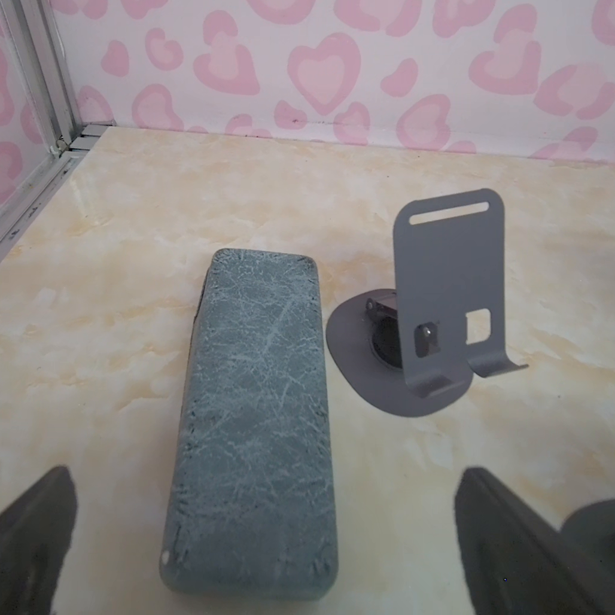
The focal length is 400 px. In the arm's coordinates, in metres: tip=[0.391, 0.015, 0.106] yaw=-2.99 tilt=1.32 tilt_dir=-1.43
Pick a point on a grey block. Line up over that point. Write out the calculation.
Grey block: at (249, 528)
Going straight down, the gripper lands at: (259, 572)
Gap right in the image ≈ -0.004 m
Gap up in the image ≈ 0.013 m
Image right, in the arm's axes = (cos(yaw), sin(yaw)) = (cos(-2.99), sin(-2.99)) = (-0.989, -0.151)
Image up, in the arm's axes = (-sin(yaw), cos(yaw)) = (0.151, -0.989)
Move = gap right × image right + gap up × image up = -0.004 × (-0.989, -0.151) + 0.013 × (0.151, -0.989) = (0.006, -0.012) m
New position = tip + move = (0.391, 0.015) + (0.006, -0.012) = (0.397, 0.003) m
Length of the move = √(0.006² + (-0.012)²) = 0.013 m
Lined up before the move (within 0.02 m)? 0.013 < 0.02, so yes
